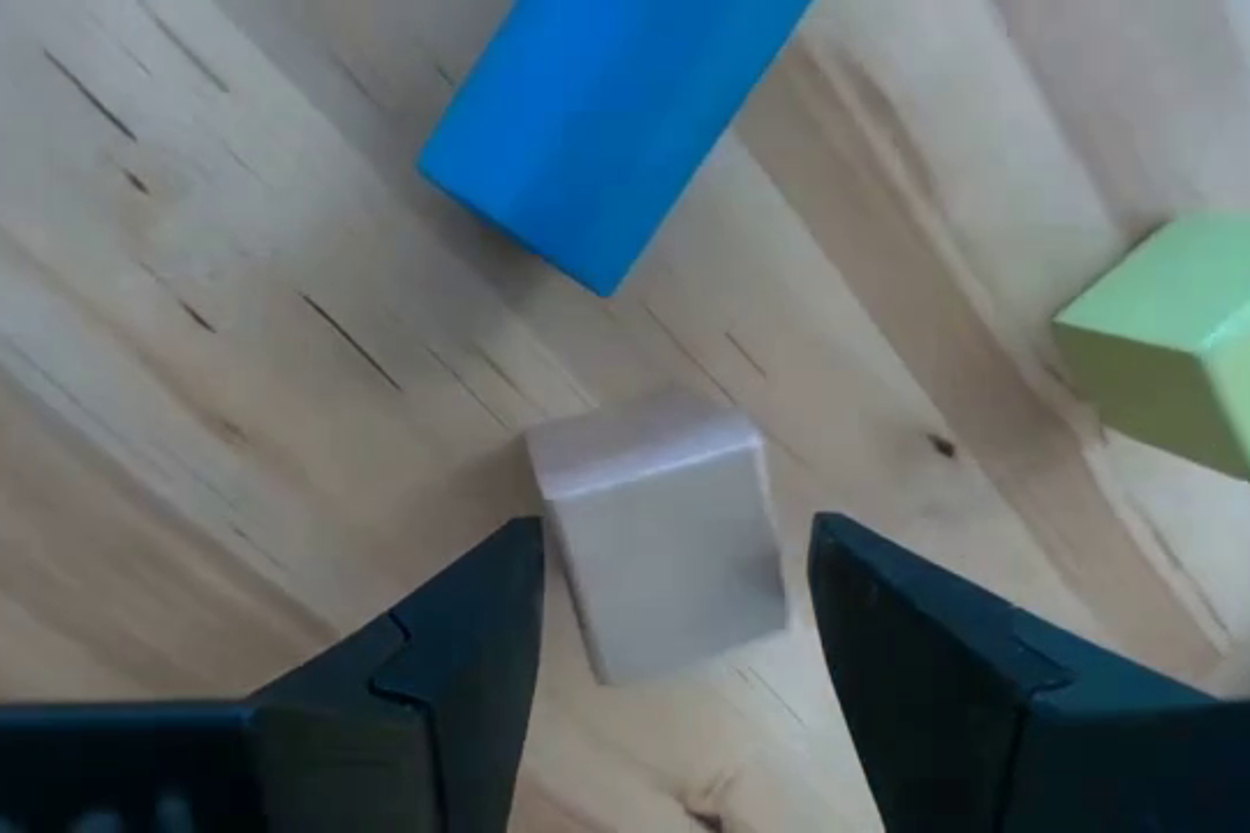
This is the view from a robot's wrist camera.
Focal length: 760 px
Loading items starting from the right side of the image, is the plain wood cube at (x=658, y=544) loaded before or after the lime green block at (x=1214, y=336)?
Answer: After.
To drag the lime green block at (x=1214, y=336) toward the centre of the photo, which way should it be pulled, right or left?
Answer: Left.
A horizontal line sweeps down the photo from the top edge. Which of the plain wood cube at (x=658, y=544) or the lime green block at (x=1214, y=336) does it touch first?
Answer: The lime green block.
